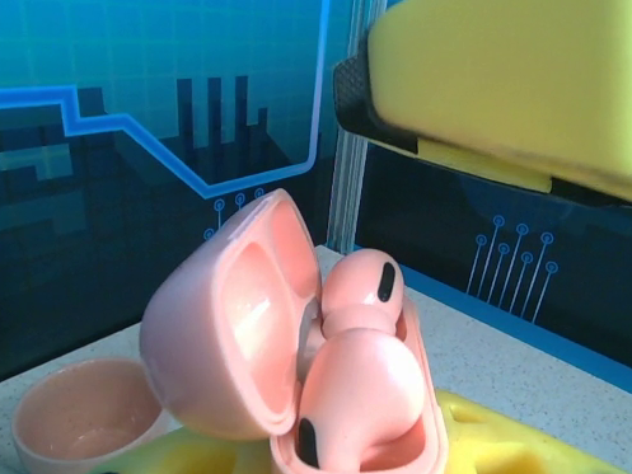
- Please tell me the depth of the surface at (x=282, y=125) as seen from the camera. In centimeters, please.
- 72.8 centimeters
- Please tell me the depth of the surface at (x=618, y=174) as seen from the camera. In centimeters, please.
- 5.5 centimeters
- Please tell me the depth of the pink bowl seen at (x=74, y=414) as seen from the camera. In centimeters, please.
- 45.5 centimeters
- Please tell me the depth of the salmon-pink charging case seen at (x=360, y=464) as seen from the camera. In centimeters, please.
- 5.6 centimeters
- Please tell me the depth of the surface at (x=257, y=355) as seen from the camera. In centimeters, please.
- 5.6 centimeters
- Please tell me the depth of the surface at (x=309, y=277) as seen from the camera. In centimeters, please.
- 8.7 centimeters
